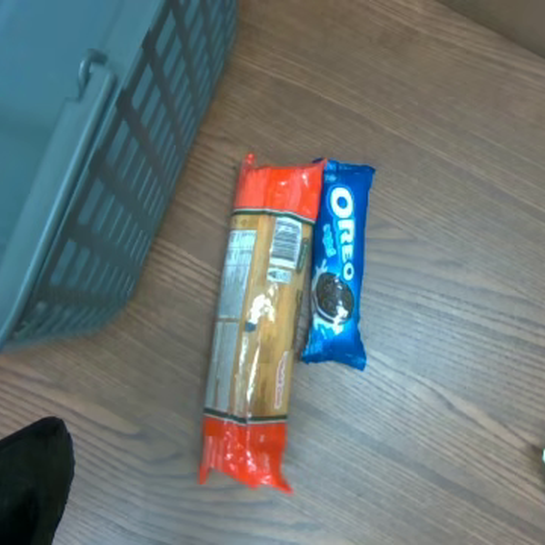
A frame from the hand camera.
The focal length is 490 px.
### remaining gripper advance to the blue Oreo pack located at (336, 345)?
29.7 cm

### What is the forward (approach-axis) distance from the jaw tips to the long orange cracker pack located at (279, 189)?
36.0 cm

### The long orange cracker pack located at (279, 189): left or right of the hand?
left

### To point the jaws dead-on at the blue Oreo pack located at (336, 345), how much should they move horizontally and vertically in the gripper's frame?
right by 1.2 cm; down by 18.0 cm

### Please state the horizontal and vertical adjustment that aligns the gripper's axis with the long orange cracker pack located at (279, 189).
left by 4.0 cm; down by 5.5 cm

